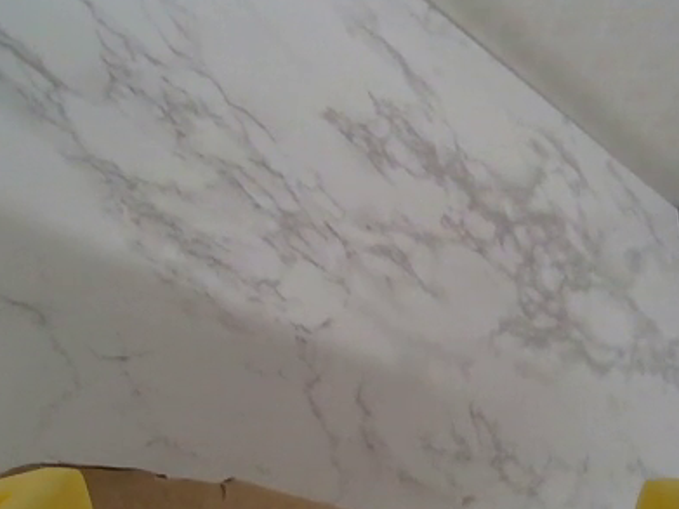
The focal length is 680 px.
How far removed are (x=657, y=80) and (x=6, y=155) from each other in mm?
607

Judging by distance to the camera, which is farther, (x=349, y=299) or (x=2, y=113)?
(x=349, y=299)

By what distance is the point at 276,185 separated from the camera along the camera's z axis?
1.296ft

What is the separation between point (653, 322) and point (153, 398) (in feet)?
1.82

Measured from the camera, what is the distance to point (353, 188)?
1.439 ft

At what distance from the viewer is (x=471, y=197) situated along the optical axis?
0.53m

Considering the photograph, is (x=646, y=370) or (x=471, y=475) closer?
(x=471, y=475)

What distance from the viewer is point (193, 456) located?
306 millimetres

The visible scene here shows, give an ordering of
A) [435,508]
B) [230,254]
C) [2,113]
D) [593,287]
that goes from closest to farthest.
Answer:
[2,113]
[230,254]
[435,508]
[593,287]

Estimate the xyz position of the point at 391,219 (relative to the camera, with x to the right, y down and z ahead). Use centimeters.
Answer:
(3.5, -2.3, 45.4)

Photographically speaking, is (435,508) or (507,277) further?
(507,277)

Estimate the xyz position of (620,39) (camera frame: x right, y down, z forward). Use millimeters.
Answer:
(259, -198, 629)

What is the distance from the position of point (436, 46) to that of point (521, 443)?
0.32 metres

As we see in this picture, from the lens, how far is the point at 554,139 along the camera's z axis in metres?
0.66

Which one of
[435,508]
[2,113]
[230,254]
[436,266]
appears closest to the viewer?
[2,113]

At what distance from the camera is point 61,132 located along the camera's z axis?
31.6 cm

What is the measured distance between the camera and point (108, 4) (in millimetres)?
357

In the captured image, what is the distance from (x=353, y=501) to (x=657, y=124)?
573mm

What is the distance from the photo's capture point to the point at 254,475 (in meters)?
0.32

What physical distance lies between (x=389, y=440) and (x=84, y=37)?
268 millimetres

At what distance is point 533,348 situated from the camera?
520 mm

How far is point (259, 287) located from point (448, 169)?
215mm

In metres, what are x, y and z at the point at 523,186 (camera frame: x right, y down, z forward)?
(0.159, -0.058, 0.587)
